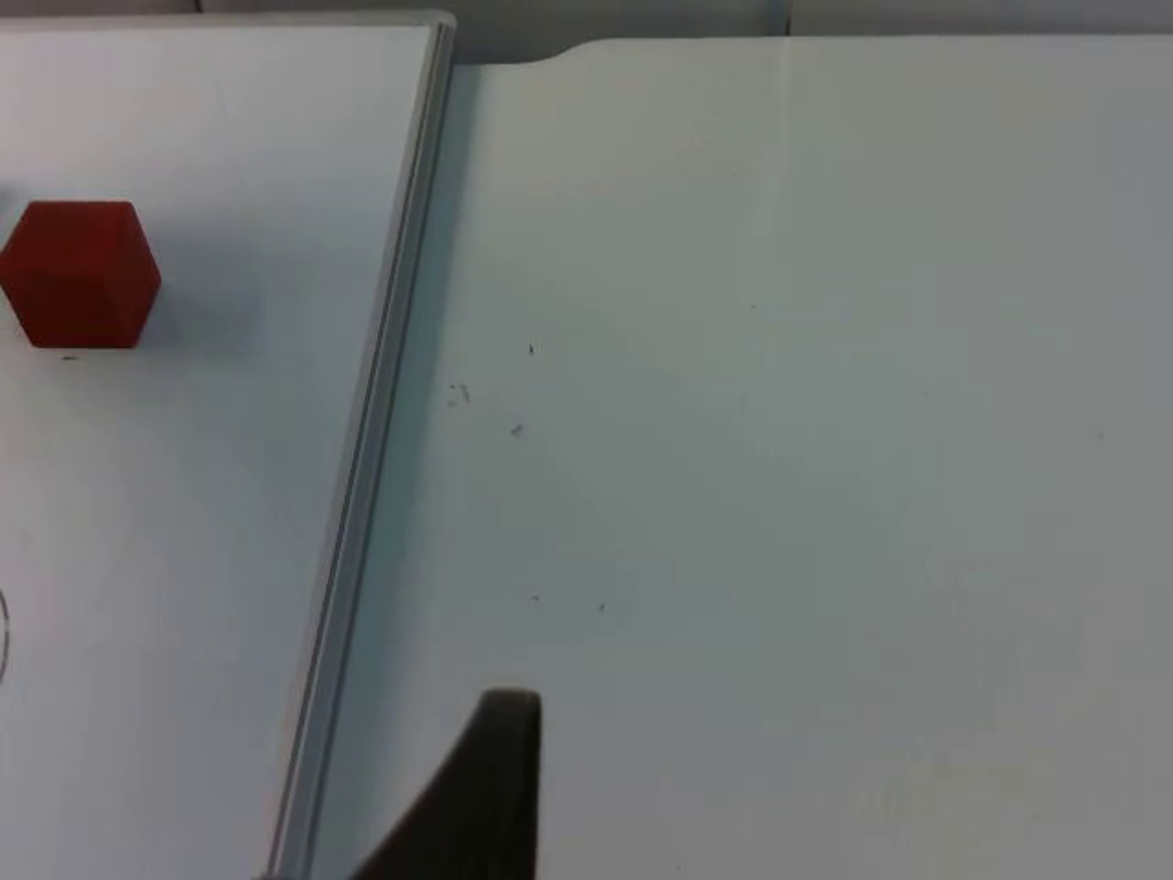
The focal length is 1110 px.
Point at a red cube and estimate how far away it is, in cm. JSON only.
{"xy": [79, 275], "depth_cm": 50.3}
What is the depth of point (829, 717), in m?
0.41
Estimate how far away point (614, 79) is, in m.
0.70
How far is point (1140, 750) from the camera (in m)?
0.40
